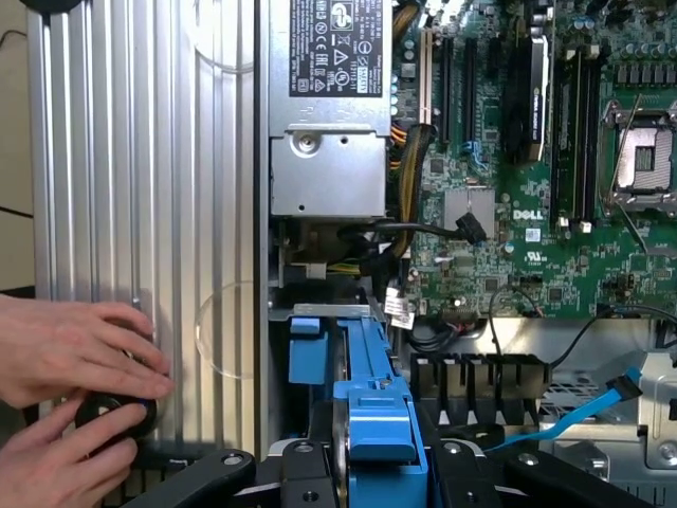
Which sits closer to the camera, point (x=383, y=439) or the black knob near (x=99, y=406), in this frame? Point (x=383, y=439).
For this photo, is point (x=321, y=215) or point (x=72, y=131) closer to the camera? Point (x=321, y=215).
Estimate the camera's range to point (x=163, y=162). Around 40.0 centimeters.
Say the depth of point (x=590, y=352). Around 39.5 centimeters.
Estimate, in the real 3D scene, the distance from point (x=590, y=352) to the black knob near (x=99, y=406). Around 45.9 centimeters.
